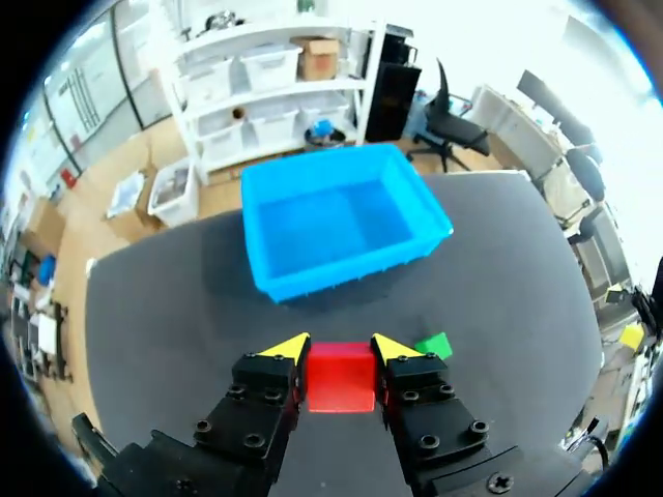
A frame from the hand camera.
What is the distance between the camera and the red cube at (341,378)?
Approximately 4 in
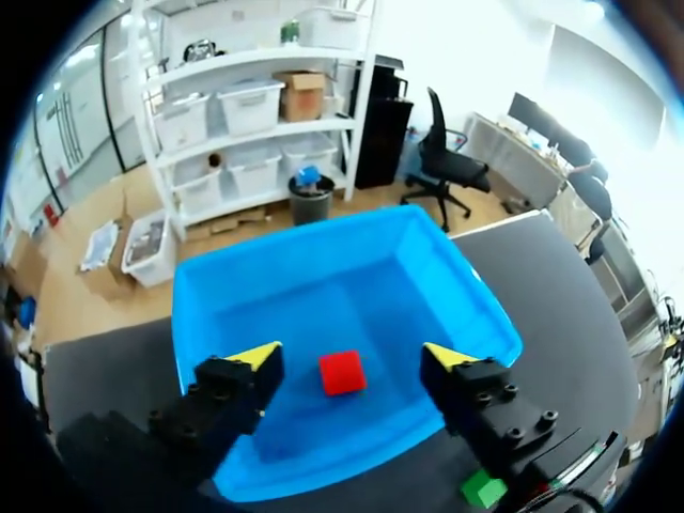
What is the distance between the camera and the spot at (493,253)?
Approximately 12 in
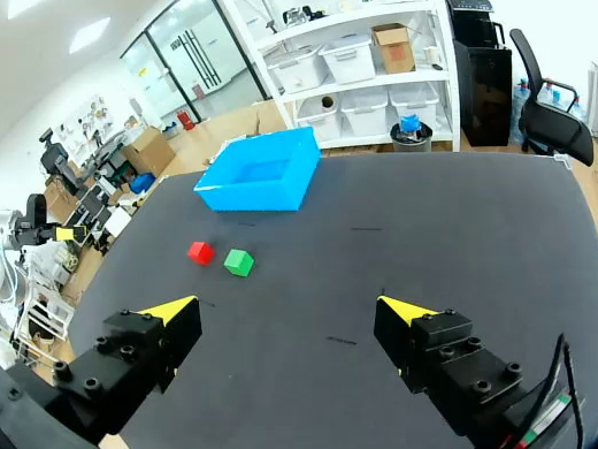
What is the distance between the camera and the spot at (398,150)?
Approximately 49 in
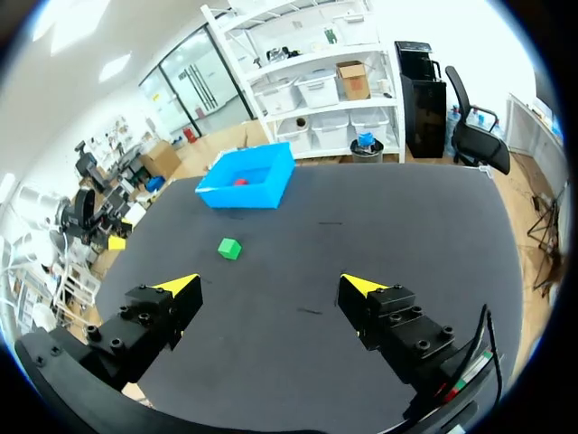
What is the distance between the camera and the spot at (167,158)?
Approximately 120 in
